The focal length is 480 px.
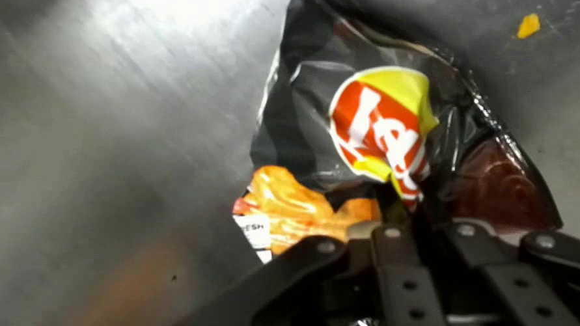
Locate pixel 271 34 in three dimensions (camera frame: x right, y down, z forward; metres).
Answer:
(-0.007, -0.050, 0.184)

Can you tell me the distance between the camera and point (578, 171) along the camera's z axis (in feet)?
0.593

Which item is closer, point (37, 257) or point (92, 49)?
point (37, 257)

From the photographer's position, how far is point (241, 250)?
22.1 centimetres

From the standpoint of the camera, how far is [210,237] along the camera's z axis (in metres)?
0.212

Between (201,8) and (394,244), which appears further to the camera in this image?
(201,8)

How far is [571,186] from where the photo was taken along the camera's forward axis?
185 millimetres

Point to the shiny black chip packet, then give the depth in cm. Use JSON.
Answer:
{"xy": [374, 116], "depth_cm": 14.4}

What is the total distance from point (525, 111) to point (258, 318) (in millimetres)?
133

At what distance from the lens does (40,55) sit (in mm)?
184

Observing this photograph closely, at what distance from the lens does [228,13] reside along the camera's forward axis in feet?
0.604

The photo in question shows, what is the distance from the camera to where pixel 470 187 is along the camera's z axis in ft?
0.481

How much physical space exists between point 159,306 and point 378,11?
0.134 m

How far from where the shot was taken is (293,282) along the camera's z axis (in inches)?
4.13

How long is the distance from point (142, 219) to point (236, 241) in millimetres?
48

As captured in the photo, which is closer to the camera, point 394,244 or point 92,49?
point 394,244

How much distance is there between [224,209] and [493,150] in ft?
0.397

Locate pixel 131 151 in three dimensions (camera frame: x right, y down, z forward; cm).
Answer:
(-6.5, -0.5, 20.0)
